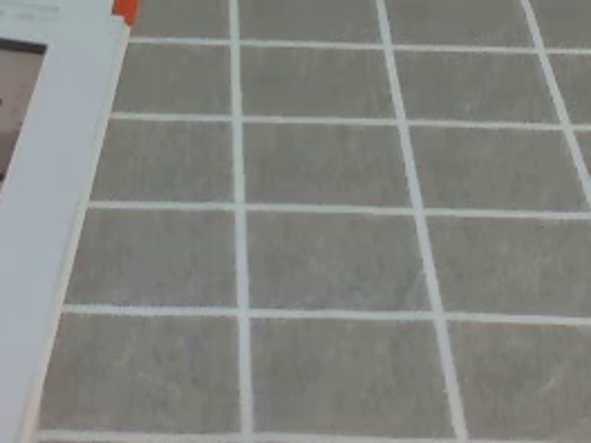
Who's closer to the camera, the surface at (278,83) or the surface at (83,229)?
The surface at (83,229).
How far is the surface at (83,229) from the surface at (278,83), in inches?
3.5 inches.
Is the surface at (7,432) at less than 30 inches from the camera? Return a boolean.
True
